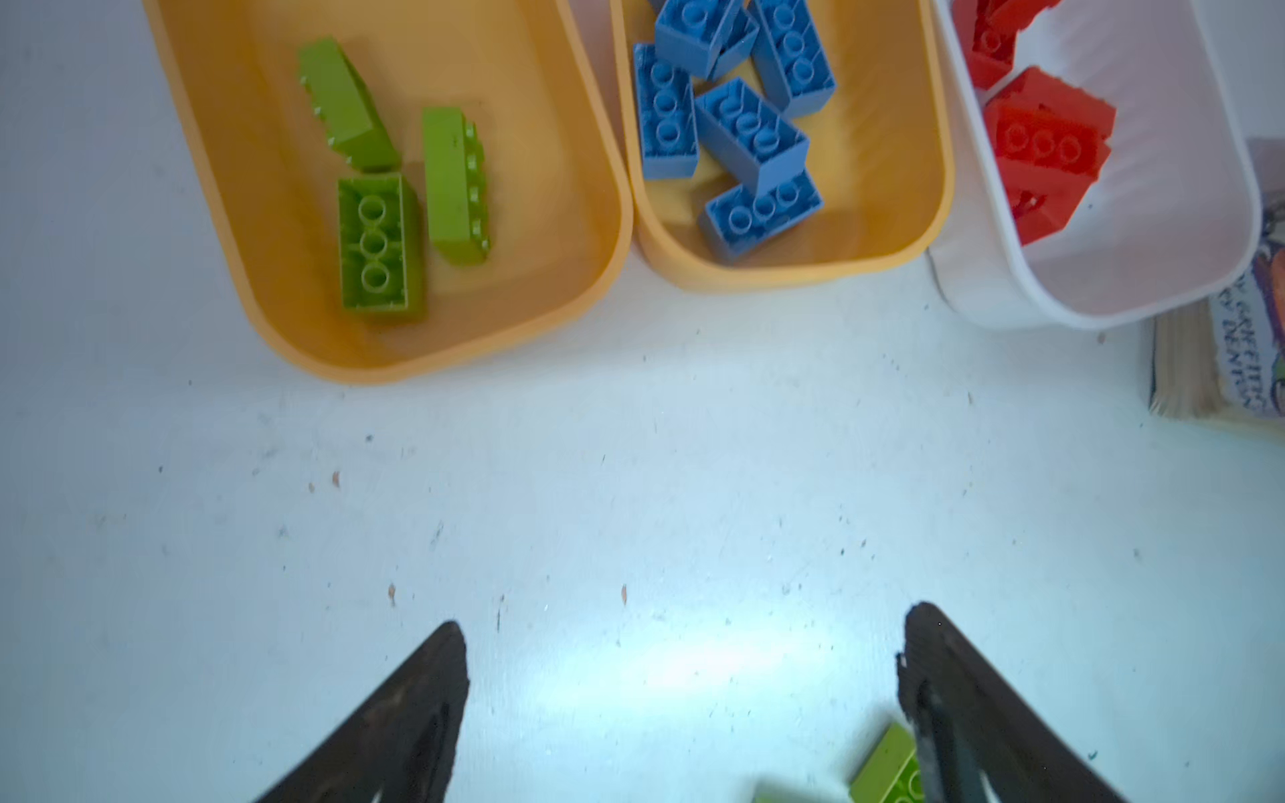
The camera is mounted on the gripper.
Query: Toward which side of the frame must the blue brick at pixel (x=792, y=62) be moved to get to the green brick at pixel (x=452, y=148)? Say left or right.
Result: left
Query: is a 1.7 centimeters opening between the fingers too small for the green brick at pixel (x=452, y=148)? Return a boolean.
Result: true
